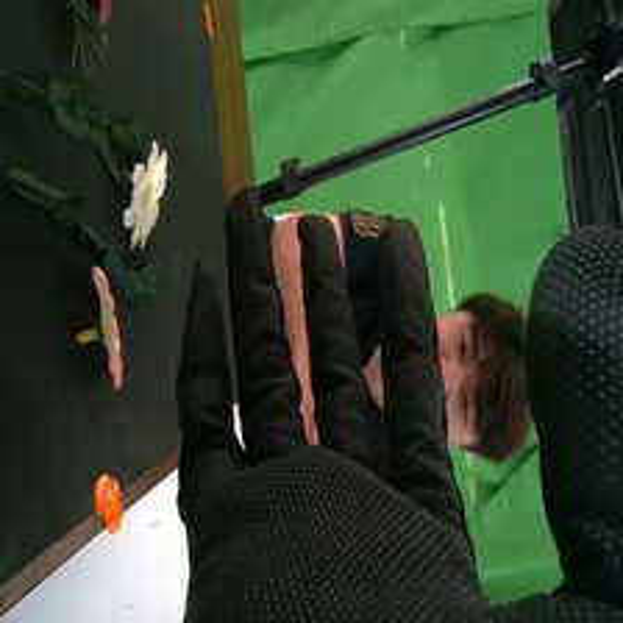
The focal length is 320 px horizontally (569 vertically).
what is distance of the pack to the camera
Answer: No pack in view, so I can't say.
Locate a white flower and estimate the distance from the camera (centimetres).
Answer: (146,196), 21.0 cm
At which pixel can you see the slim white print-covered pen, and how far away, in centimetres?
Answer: I can't see the slim white print-covered pen here.
